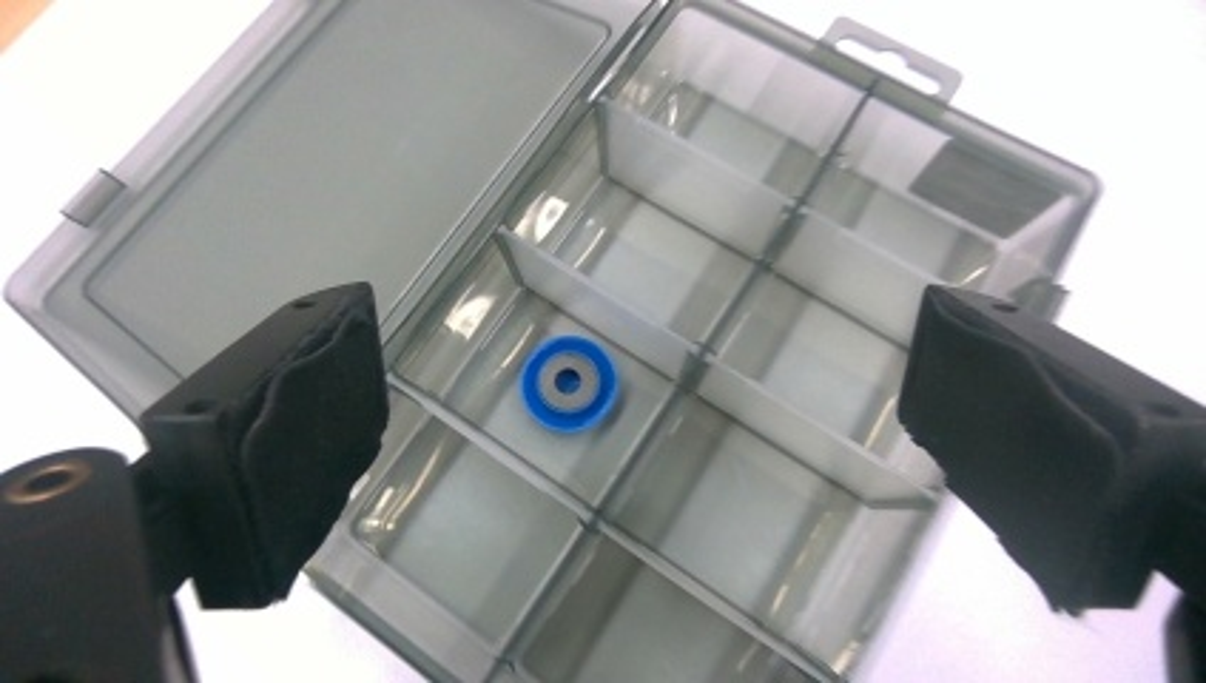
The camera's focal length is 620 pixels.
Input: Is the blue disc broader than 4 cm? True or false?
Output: false
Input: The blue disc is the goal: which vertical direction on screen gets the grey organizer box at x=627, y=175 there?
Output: down
